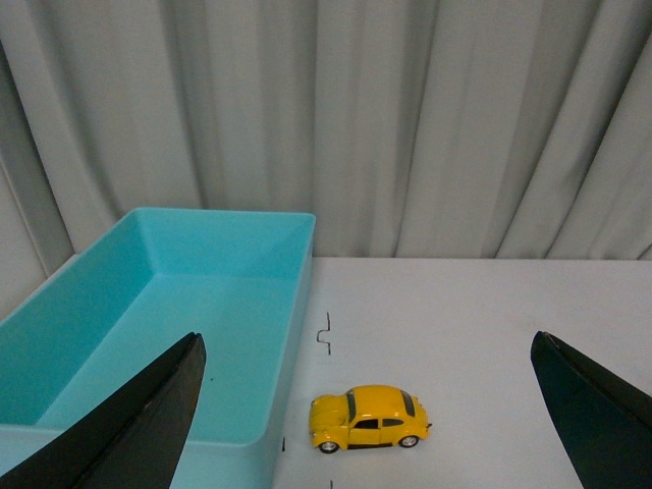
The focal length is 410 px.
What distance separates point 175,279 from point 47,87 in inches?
10.74

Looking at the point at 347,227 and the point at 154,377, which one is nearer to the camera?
the point at 154,377

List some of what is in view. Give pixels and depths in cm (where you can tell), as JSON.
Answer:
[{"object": "turquoise plastic bin", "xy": [290, 335]}, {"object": "white table", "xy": [488, 335], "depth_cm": 47.9}]

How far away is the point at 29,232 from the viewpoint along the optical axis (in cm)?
53.1

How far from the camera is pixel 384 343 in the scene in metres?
0.463

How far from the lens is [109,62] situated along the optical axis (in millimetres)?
462

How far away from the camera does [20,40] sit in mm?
434

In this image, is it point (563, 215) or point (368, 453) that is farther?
point (563, 215)

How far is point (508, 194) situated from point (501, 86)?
0.153 meters

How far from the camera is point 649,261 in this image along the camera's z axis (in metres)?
0.616

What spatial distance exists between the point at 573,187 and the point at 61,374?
2.133ft

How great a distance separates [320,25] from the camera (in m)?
0.434

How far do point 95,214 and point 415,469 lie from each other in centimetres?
52.1

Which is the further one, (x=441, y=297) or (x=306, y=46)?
(x=441, y=297)

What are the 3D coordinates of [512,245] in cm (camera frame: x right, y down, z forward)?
(27.9, -0.8, 60.3)

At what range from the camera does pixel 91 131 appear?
512mm

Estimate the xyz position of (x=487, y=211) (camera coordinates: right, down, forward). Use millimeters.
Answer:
(224, -54, 561)

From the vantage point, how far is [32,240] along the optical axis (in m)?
0.537
